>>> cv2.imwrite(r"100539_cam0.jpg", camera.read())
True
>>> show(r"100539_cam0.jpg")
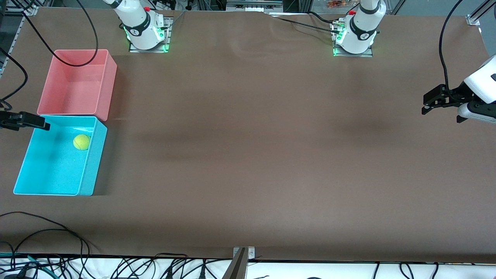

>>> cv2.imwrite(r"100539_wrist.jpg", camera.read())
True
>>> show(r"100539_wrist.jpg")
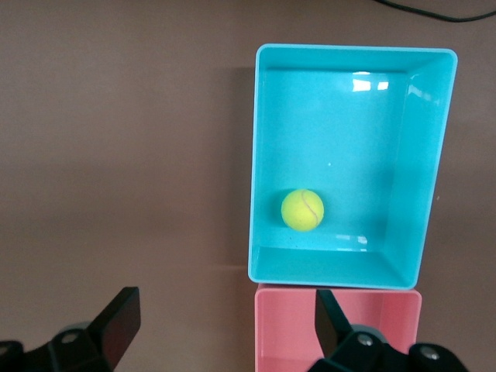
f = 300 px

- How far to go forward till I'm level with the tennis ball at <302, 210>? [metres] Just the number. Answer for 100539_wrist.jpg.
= 0.28
